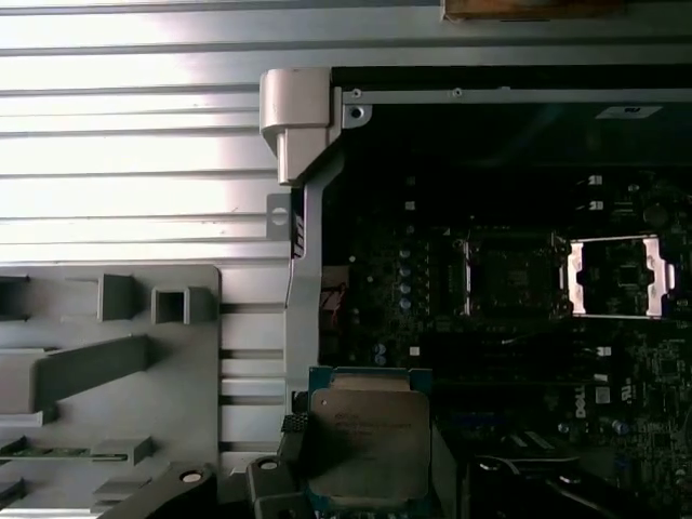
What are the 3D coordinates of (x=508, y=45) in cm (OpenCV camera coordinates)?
(14.9, -19.7, 38.4)

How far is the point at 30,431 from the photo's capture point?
366mm

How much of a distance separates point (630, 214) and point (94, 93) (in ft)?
1.59

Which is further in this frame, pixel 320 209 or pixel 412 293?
pixel 412 293

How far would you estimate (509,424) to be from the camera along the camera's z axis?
1.095ft

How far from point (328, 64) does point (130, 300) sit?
0.27 metres

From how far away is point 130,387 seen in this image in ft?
1.21

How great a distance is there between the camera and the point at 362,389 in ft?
0.51

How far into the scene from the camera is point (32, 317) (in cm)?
37.4

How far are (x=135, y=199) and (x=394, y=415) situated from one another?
32.9 centimetres

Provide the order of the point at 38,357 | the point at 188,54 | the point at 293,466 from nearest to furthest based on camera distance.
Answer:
1. the point at 293,466
2. the point at 38,357
3. the point at 188,54

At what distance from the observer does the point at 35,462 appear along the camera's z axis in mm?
365

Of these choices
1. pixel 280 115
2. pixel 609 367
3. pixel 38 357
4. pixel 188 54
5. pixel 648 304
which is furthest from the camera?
pixel 188 54

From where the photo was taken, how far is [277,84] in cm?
21.2

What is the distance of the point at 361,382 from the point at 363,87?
0.462 ft

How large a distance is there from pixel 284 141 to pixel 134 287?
236mm

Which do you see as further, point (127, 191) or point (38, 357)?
point (127, 191)

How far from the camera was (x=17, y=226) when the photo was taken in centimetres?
38.6

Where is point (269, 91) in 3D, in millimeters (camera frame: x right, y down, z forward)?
(-37, -87, 214)

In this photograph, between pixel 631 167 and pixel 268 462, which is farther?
pixel 631 167

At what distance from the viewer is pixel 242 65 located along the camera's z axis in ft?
1.28

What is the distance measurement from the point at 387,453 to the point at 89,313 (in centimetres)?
32.7

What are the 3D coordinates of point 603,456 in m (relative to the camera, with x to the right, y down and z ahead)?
(0.208, 0.154, 0.340)
